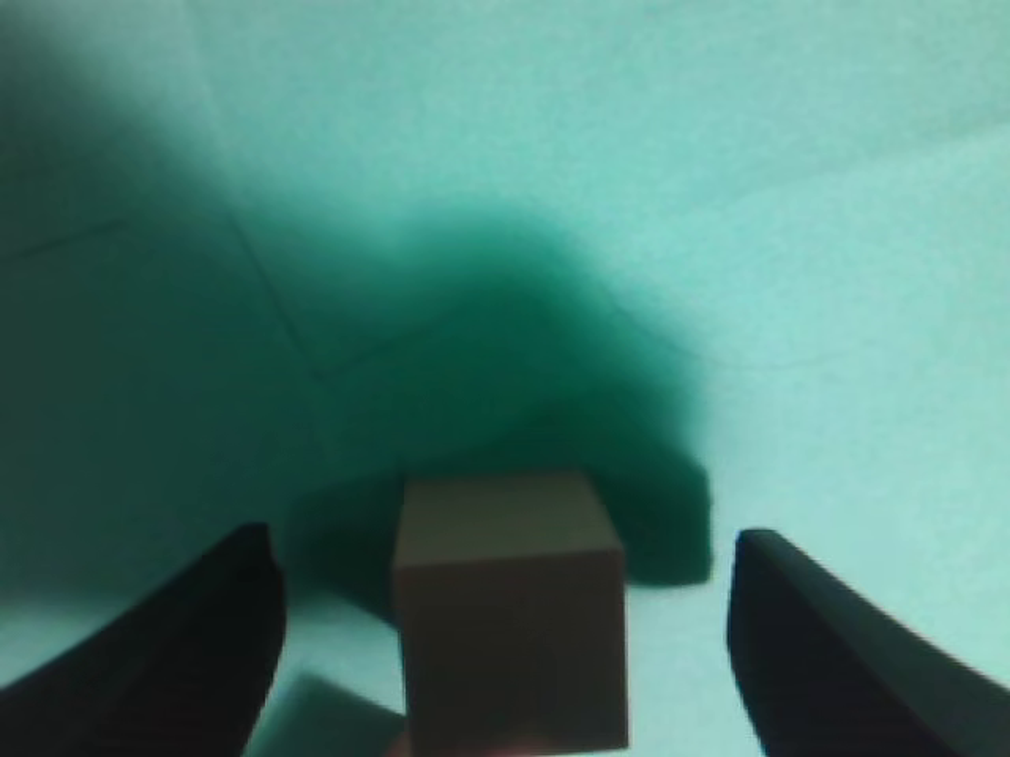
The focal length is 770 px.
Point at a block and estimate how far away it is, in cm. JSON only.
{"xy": [507, 560], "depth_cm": 9.8}
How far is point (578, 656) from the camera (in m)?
0.100
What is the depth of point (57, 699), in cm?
7.3
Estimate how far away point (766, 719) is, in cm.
10.4
